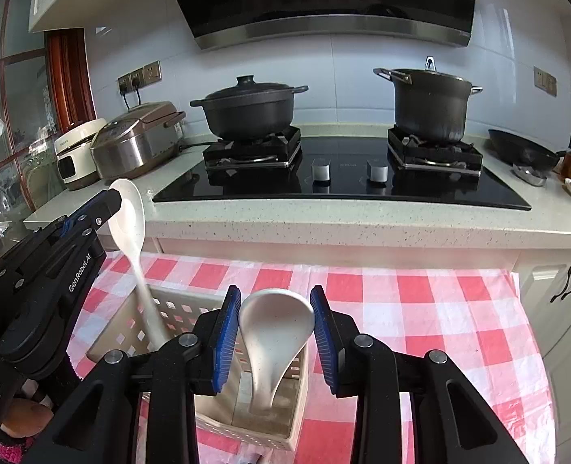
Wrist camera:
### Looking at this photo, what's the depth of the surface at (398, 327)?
28.8 cm

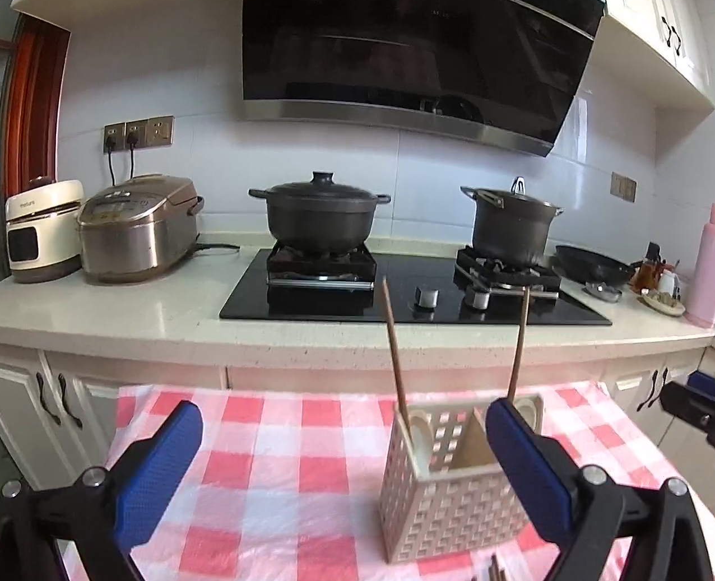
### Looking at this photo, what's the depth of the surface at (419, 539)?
22.9 cm

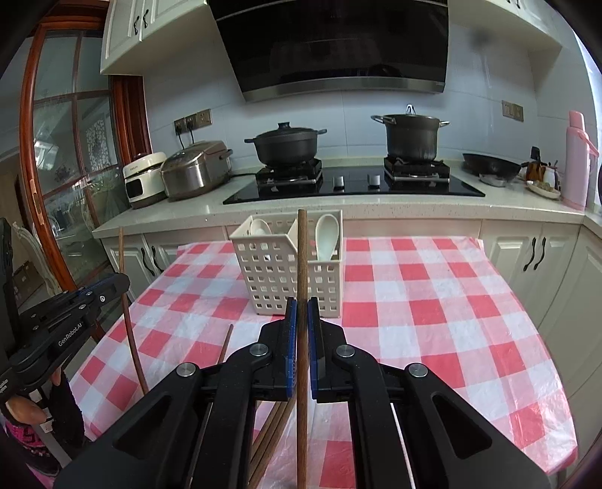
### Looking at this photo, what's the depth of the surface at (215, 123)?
103.4 cm

